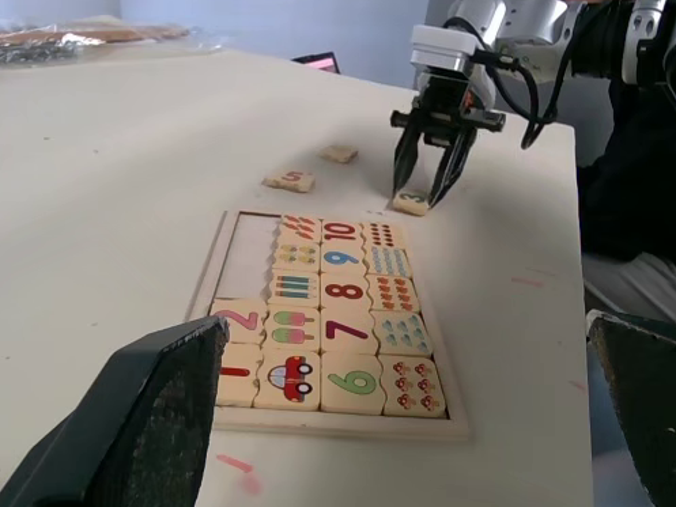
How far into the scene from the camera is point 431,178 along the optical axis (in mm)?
490

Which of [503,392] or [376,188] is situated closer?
[503,392]

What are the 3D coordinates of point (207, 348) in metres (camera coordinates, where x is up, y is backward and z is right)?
(-0.016, -0.093, -0.022)

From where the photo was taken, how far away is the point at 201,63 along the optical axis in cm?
75.5

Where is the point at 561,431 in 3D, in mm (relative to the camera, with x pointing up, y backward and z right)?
(-81, -235, 101)

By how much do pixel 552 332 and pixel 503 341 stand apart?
0.120ft

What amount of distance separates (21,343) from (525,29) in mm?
413

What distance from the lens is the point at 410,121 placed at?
0.439m

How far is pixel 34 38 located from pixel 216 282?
1.809 feet

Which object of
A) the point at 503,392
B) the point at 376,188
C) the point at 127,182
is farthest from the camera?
the point at 376,188

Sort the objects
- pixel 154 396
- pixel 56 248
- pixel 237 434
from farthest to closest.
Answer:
pixel 56 248 > pixel 237 434 > pixel 154 396

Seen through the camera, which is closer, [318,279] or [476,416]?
[476,416]

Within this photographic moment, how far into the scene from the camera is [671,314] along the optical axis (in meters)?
0.855

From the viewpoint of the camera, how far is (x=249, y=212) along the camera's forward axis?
1.230ft

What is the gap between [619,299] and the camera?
0.891 m

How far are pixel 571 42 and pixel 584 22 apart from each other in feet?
0.059

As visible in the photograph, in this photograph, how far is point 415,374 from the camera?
0.249 metres

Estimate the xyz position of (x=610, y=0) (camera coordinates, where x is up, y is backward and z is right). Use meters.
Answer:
(0.194, -0.405, 0.208)

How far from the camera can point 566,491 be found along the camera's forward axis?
0.676 feet

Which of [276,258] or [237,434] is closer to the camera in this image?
[237,434]

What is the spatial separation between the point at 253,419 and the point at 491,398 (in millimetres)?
111

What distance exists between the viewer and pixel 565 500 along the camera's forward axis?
202 mm

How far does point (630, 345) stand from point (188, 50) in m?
0.817
